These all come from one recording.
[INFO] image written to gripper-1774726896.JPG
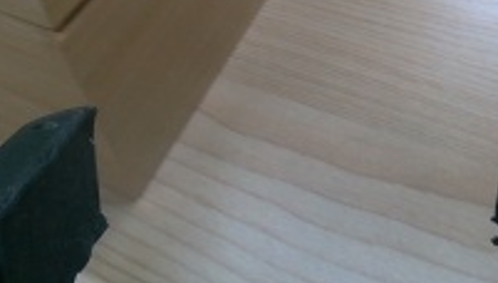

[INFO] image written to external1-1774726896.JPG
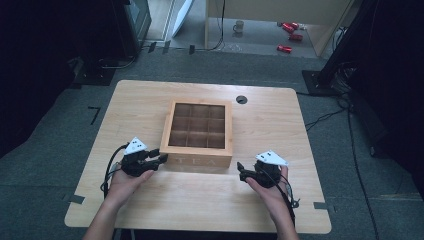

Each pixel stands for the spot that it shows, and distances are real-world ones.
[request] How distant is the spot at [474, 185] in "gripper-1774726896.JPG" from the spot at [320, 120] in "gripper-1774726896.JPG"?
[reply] ~53 mm
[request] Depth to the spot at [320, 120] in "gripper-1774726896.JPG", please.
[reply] The camera is 186 mm from the spot at [320, 120] in "gripper-1774726896.JPG".
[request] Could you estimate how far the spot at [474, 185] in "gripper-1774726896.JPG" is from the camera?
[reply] 170 mm, roughly.
